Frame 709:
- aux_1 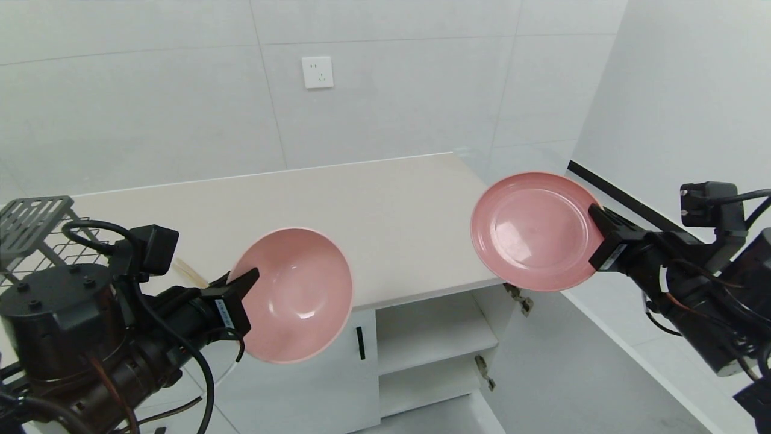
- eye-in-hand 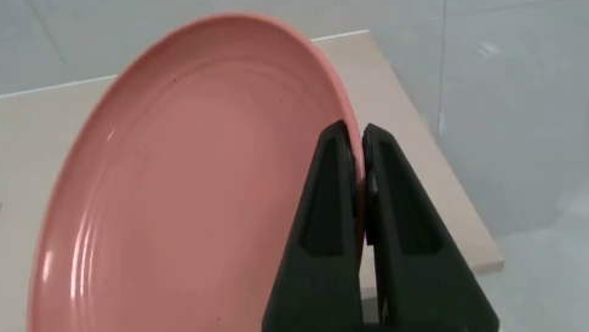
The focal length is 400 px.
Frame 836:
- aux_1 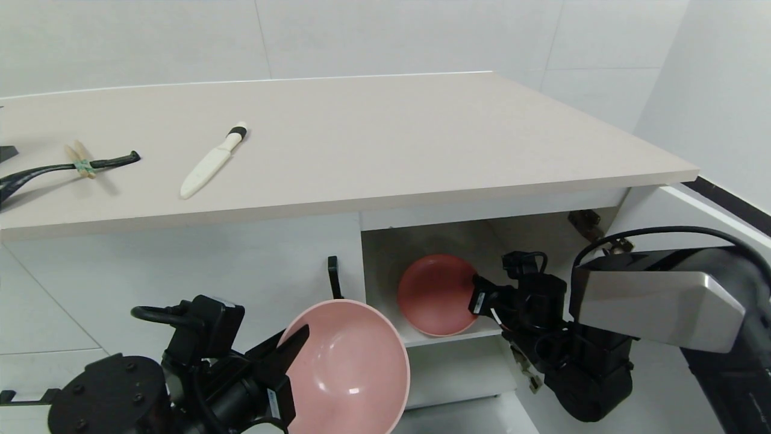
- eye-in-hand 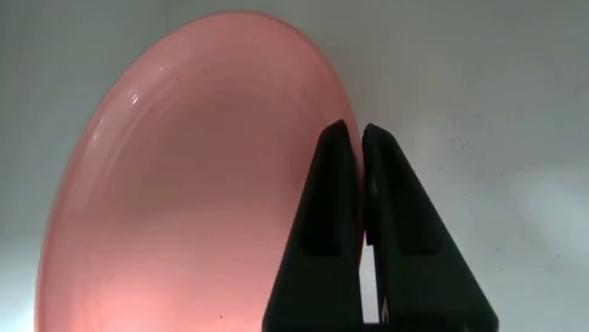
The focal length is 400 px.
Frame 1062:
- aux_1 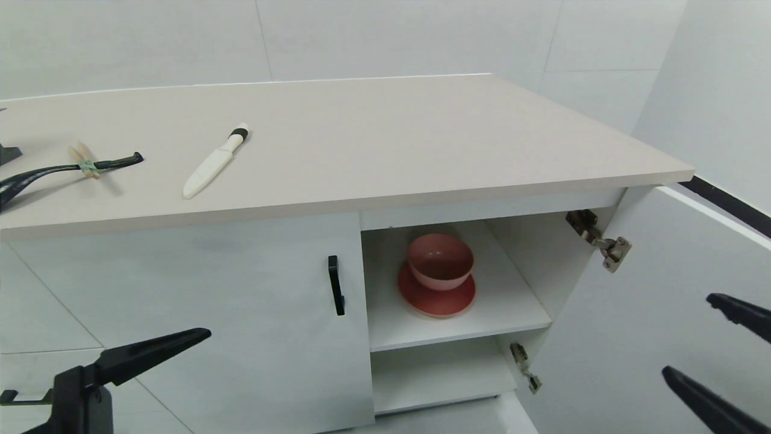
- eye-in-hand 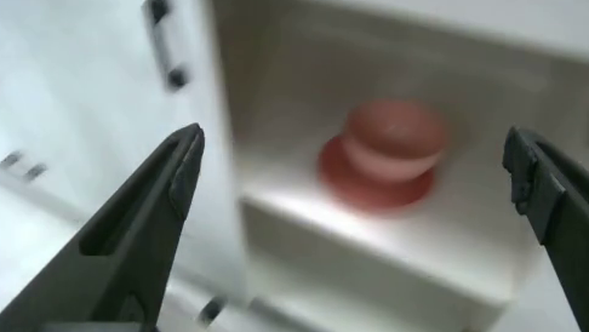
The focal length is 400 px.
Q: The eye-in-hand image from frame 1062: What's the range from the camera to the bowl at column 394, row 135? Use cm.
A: 57.0 cm
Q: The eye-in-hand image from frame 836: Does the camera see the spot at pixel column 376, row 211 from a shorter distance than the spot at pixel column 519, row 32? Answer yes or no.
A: yes
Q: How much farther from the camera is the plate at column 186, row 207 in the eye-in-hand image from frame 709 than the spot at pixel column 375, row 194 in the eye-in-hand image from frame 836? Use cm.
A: 7.7 cm
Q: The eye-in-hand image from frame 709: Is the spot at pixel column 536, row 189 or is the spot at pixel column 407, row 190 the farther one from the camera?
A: the spot at pixel column 536, row 189
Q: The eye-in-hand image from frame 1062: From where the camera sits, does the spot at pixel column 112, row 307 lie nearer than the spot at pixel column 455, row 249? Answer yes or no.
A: yes
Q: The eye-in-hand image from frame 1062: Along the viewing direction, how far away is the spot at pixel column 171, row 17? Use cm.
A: 38.0 cm
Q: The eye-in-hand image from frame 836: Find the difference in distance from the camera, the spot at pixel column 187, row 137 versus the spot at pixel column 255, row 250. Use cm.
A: 2.5 cm
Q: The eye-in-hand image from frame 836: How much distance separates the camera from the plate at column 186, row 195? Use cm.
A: 17.1 cm
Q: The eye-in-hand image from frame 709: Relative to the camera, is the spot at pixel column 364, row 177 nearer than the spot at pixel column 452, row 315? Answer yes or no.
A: no
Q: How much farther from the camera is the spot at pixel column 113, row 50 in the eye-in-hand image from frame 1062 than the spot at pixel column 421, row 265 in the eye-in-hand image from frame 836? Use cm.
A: 38.8 cm
